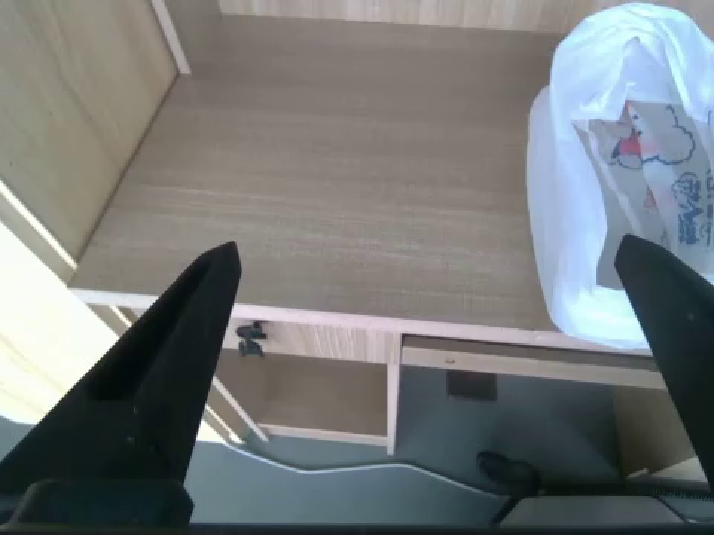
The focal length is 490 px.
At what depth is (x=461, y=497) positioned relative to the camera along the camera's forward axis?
0.99 metres

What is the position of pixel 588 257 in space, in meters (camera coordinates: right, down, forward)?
(0.166, -0.007, 0.347)

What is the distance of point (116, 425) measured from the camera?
7.9cm

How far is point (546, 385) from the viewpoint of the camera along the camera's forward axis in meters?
1.11

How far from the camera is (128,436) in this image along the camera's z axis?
0.260 ft

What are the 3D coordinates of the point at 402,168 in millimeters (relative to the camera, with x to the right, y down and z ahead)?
(48, -106, 529)

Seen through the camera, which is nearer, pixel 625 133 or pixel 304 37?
pixel 625 133

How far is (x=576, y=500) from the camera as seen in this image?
38.46 inches

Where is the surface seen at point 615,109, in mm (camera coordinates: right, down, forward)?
(286, -176, 536)

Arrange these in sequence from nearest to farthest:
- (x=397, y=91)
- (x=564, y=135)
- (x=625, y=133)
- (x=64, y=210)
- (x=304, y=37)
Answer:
(x=564, y=135) → (x=64, y=210) → (x=625, y=133) → (x=397, y=91) → (x=304, y=37)

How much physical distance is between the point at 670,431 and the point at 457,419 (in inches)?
16.33

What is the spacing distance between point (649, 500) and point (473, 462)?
0.36 metres

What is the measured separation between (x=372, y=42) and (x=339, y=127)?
173 mm

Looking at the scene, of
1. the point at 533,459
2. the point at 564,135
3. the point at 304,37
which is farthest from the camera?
the point at 533,459

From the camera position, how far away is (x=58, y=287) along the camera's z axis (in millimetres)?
475

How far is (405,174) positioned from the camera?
52.5 centimetres

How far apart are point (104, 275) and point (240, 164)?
17.7 cm

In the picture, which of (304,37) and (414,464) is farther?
(414,464)

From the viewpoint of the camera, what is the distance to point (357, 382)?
99.8 cm

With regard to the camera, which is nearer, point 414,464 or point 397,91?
point 397,91

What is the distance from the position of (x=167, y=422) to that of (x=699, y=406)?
0.10m

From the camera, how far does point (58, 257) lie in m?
0.46

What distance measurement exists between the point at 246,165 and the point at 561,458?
903 millimetres
